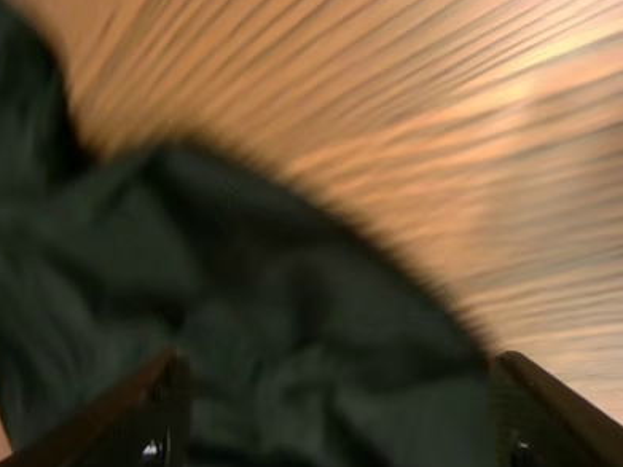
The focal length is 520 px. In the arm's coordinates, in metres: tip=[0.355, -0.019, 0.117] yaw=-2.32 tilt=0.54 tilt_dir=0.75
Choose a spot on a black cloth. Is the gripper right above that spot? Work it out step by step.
Black cloth: pixel (125, 259)
Going straight down, the gripper lands at: (512, 170)
Gap right in the image ≈ -0.250 m
Gap up in the image ≈ -0.115 m
Image right, in the arm's axes = (cos(yaw), sin(yaw)) = (cos(-2.32), sin(-2.32)) = (-0.681, -0.732)
Image up, in the arm's axes = (-sin(yaw), cos(yaw)) = (0.732, -0.681)
Move = gap right × image right + gap up × image up = -0.250 × (-0.681, -0.732) + (-0.115) × (0.732, -0.681) = (0.086, 0.261) m
Goal = tip + move = (0.355, -0.019) + (0.086, 0.261) = (0.441, 0.242) m
Distance to move = √(0.086² + 0.261²) = 0.275 m
Lined up (within 0.02 m)? 0.275 ≥ 0.02, so no
